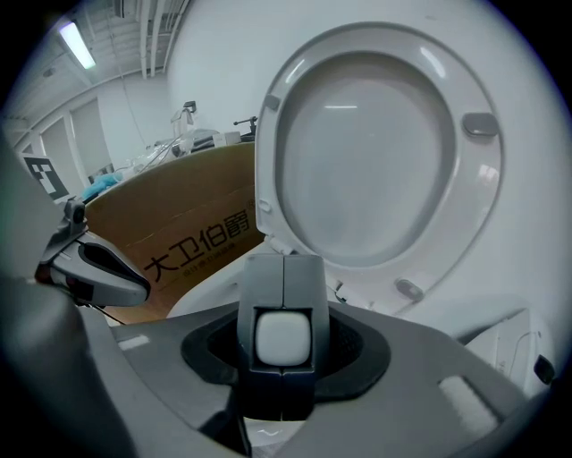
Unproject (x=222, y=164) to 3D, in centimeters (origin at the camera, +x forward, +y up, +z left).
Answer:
(30.4, 17.1, 16.2)

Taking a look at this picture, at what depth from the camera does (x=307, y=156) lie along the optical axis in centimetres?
20.0

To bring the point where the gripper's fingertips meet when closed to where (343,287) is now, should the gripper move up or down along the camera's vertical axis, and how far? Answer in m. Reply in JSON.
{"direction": "down", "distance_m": 0.055}

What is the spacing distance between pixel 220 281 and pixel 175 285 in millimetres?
196

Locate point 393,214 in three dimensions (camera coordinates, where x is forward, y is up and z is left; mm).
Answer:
(141, 21, -133)

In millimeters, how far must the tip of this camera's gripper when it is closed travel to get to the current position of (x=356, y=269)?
140

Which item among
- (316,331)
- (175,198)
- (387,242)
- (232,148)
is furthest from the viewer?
(232,148)

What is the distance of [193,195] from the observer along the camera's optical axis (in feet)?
0.954

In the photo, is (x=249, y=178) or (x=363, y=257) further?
(x=249, y=178)

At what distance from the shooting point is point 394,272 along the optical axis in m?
0.148

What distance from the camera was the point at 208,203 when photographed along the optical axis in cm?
33.0

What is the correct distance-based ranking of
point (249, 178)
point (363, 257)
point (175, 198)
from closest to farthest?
1. point (363, 257)
2. point (175, 198)
3. point (249, 178)

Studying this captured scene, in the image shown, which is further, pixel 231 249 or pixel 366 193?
pixel 231 249

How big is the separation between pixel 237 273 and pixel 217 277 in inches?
2.00

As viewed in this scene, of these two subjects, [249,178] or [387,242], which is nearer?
[387,242]

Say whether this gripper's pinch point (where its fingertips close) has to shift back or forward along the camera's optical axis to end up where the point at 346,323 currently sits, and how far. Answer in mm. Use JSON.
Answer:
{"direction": "back", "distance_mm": 42}

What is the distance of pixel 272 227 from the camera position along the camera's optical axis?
328 mm

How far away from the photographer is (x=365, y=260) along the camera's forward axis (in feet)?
0.606

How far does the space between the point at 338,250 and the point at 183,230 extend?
37.1cm

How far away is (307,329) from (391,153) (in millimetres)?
189

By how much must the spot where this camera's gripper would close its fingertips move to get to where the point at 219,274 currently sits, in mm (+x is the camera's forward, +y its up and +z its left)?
(208, -55, 162)

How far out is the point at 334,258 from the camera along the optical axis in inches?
9.01

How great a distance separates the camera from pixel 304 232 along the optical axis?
268 millimetres

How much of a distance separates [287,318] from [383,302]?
20.3cm

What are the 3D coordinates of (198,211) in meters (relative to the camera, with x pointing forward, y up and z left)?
(0.320, 0.052, 0.230)

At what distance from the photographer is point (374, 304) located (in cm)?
19.5

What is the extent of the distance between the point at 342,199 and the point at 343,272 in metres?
0.129
